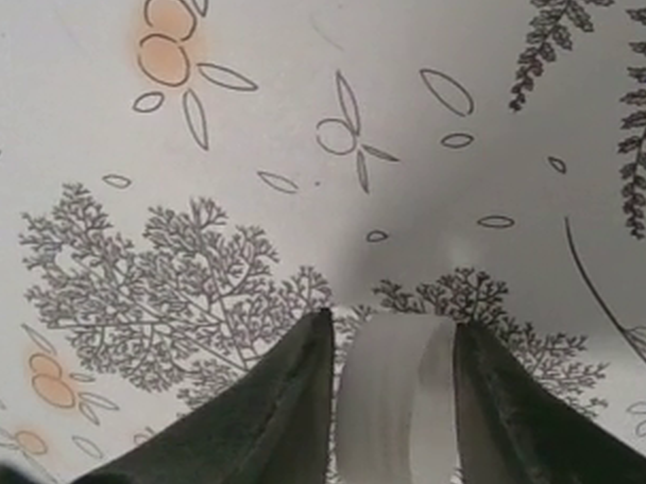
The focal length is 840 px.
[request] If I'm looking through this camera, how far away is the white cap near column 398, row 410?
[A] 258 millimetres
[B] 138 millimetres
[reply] B
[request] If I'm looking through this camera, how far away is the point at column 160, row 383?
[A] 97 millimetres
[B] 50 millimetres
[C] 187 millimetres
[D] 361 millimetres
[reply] C
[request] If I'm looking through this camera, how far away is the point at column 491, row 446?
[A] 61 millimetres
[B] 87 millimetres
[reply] B
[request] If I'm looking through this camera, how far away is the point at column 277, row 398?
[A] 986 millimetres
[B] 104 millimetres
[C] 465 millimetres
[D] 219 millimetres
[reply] B
